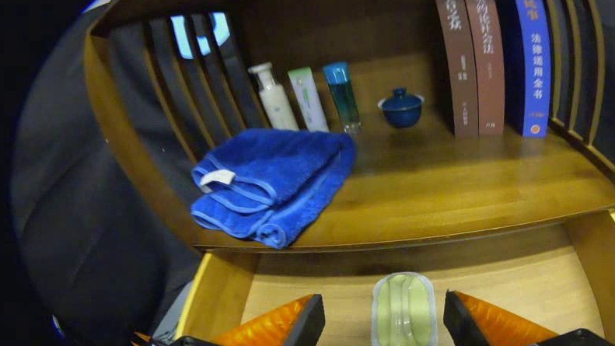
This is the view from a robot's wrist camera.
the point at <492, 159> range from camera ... 242mm
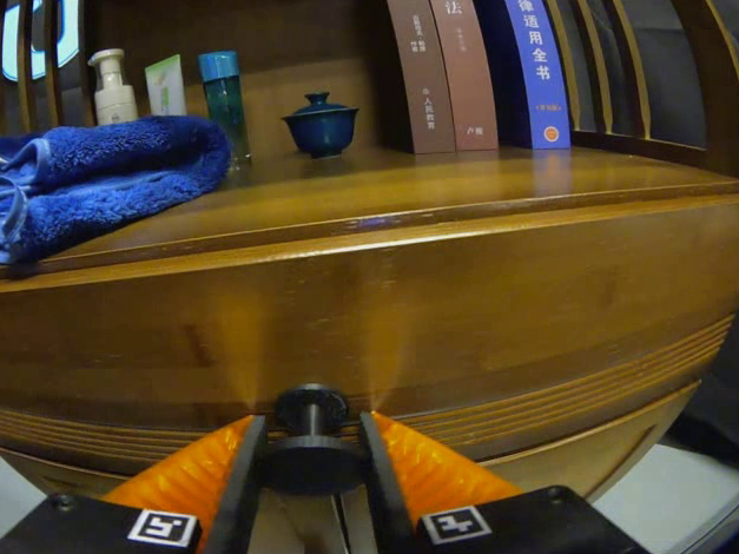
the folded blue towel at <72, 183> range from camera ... 134mm
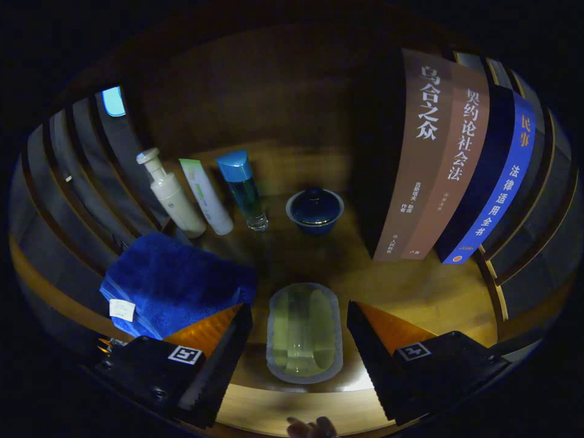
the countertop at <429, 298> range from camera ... 175mm
